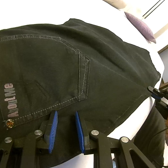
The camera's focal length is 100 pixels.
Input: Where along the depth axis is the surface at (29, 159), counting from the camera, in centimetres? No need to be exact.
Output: Roughly 4 centimetres
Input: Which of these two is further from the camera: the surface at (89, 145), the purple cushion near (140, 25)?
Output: The purple cushion near (140, 25)
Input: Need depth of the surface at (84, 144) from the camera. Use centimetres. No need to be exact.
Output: Roughly 7 centimetres
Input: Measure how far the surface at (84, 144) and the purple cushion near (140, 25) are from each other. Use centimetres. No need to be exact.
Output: Roughly 131 centimetres
